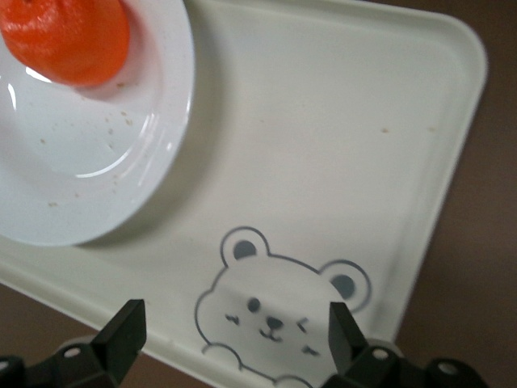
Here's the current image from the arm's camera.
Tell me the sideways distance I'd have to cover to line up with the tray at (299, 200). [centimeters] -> 3.7 centimeters to the right
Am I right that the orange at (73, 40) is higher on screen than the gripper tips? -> Yes
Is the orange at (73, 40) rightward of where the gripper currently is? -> No
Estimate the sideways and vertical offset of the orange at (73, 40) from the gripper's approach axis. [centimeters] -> 10.2 centimeters to the left and 14.9 centimeters up
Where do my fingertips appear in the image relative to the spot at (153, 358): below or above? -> Above
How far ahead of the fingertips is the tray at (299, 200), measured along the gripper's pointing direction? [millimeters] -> About 50 millimeters
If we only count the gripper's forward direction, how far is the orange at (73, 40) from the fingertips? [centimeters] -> About 4.2 centimeters
